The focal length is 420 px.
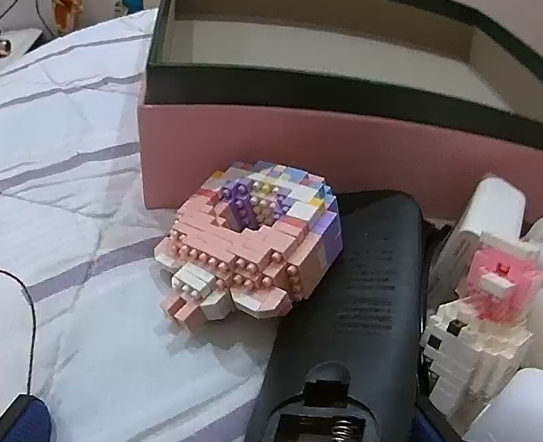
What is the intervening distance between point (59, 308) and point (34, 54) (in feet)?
0.73

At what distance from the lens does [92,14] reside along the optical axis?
3.271 feet

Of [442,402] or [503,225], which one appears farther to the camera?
[503,225]

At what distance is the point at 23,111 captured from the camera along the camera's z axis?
0.624 feet

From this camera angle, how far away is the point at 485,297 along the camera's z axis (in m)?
0.11

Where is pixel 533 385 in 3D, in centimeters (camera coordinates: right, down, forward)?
(6.9, 3.9, 8.7)

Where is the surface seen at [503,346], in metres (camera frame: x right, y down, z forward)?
(0.066, 0.032, 0.101)

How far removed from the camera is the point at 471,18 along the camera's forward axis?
1.123ft

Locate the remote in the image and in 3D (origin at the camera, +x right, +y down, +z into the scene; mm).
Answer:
(323,423), at (14, 48, 92)

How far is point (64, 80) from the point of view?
218 millimetres

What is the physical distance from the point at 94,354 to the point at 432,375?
9.8 cm

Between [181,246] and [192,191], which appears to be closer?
[181,246]

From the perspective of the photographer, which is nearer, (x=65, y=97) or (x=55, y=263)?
(x=55, y=263)

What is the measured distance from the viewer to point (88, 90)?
213mm

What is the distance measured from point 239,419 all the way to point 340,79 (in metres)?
0.11

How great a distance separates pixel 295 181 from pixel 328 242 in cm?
2.2

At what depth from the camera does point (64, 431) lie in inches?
3.59

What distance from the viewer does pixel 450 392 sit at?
0.341 ft
